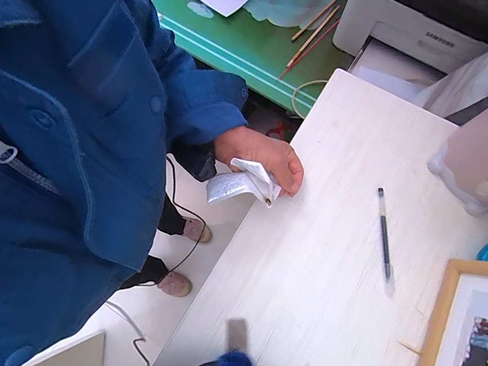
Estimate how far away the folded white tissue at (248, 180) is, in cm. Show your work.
Edge pixels: (206, 184), (281, 189)
Real size parallel to the image plane: about 9.6 cm
Size in the image = sqrt((281 - 206)^2 + (189 - 184)^2) = 75 px
Focal length: about 270 px
Distance = focal length * real size / size in the image = 270 * 9.6 / 75 = 34.6 cm
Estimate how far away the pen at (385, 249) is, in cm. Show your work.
Edge pixels: (382, 187), (390, 298)
Real size parallel to the image plane: about 15.3 cm
Size in the image = sqrt((390 - 382)^2 + (298 - 187)^2) = 111 px
Distance = focal length * real size / size in the image = 270 * 15.3 / 111 = 37.2 cm
